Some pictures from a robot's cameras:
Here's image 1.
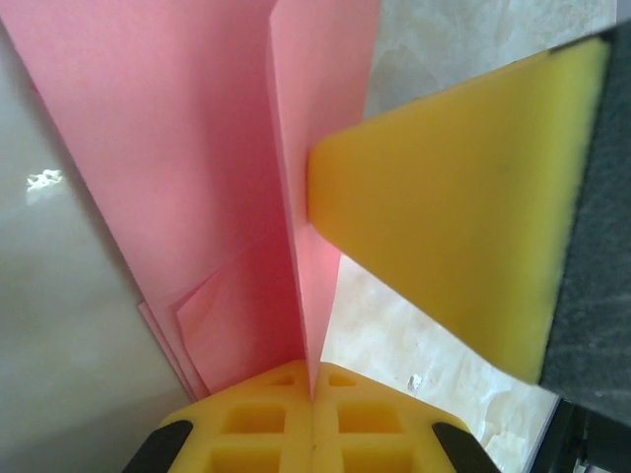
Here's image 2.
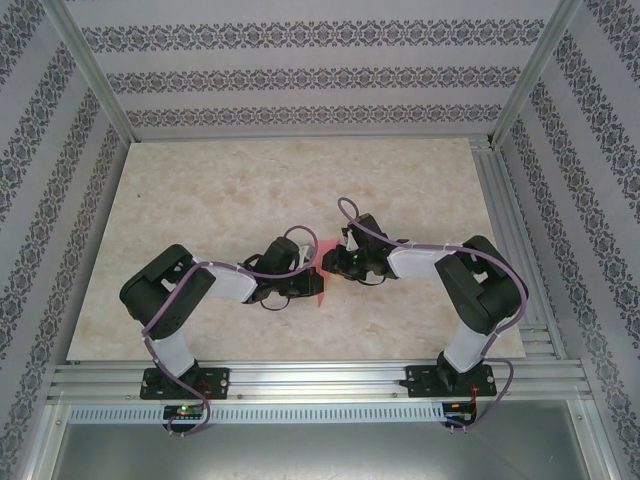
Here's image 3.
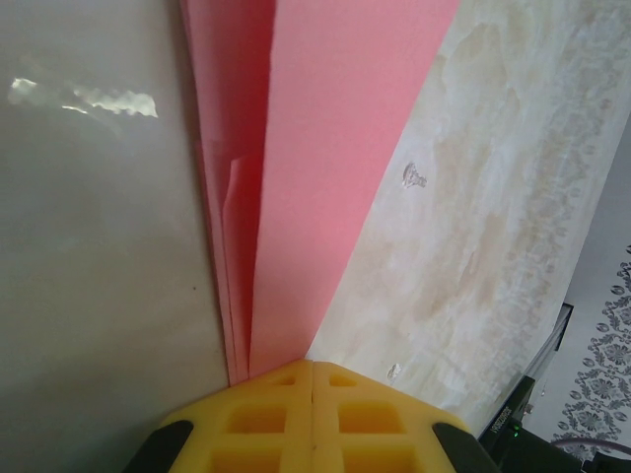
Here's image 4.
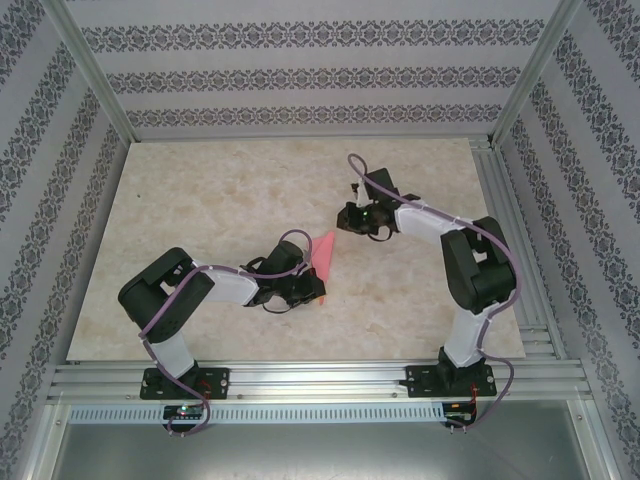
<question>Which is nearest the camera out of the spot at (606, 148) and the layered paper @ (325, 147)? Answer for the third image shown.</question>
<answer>layered paper @ (325, 147)</answer>
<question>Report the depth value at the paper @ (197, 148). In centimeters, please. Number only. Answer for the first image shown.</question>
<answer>7.4</answer>
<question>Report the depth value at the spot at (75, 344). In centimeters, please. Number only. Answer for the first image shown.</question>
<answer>6.3</answer>
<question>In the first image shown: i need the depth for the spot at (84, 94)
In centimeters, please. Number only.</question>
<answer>6.0</answer>
